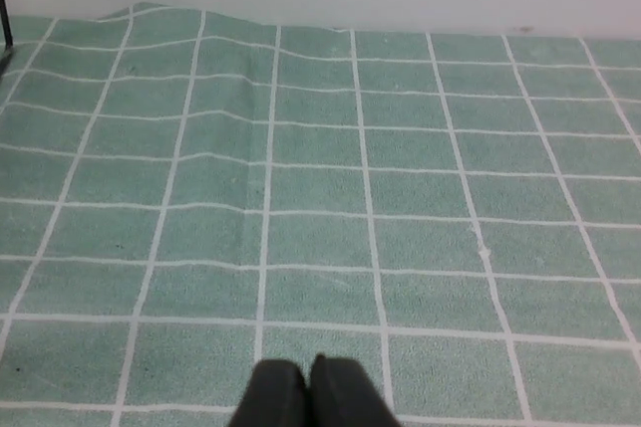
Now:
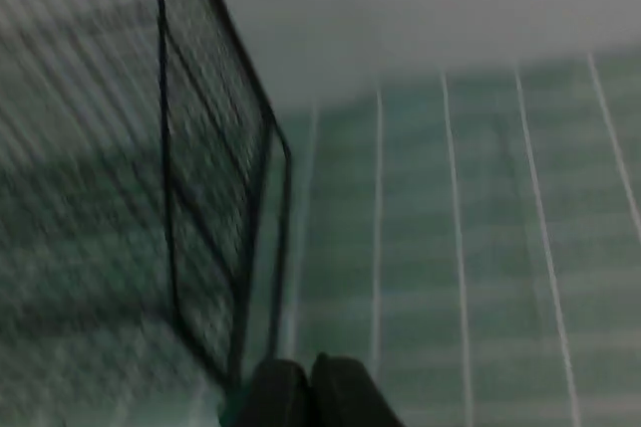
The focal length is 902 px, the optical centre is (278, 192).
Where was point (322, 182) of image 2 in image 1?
[38, 80]
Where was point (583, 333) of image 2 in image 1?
[284, 255]
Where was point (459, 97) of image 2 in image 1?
[212, 35]
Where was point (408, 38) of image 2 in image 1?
out of view
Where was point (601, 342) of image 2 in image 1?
[301, 266]
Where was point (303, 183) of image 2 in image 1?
[15, 77]
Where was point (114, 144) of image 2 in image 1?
out of view
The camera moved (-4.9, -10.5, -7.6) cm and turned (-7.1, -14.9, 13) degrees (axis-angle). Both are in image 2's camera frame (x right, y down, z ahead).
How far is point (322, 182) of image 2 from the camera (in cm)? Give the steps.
Same point in image 1: (38, 80)
Lens distortion: small
Corrected for the turn = (38, 80) rotated by (7.1, 14.9, -13) degrees = (243, 1)
Parallax in y = 1 - 182 = -181 px
Pixels from centre = 1 - 192 = -191 px
Depth = (focal length · move down - pixels from centre · move ahead) / parallax = (902 · (-10.5) - (-191) · (-7.6)) / (-181) = (-9471 - 1451.6) / (-181) = -10922.6 / (-181) = 60.3 cm
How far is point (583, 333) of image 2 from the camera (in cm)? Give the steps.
Same point in image 1: (284, 255)
Lens distortion: small
Corrected for the turn = (284, 255) rotated by (7.1, 14.9, -13) degrees = (524, 113)
Parallax in y = 113 - 333 = -220 px
Pixels from centre = 113 - 192 = -79 px
Depth = (focal length · move down - pixels from centre · move ahead) / parallax = (902 · (-10.5) - (-79) · (-7.6)) / (-220) = (-9471 - 600.4) / (-220) = -10071.4 / (-220) = 45.8 cm
